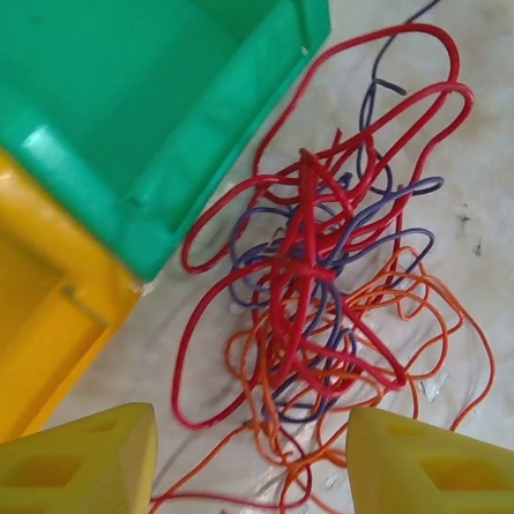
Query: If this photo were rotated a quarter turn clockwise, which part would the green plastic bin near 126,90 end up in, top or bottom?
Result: Top.
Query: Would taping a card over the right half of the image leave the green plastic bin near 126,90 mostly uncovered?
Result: Yes.
